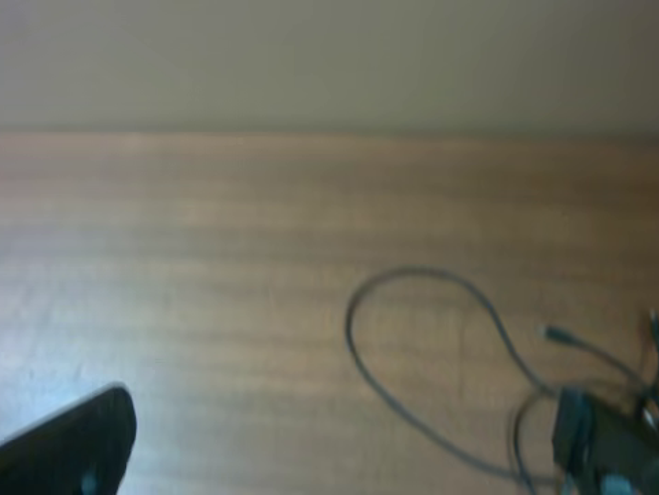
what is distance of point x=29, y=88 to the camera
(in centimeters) About 66.2 cm from the camera.
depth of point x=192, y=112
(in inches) The camera is 26.2 in from point x=192, y=112.
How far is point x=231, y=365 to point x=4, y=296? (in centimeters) The distance is about 28.6 cm.
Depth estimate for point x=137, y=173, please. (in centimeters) Approximately 63.3 cm.
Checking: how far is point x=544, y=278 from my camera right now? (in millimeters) 476 mm.
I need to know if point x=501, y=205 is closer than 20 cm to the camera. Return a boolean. False
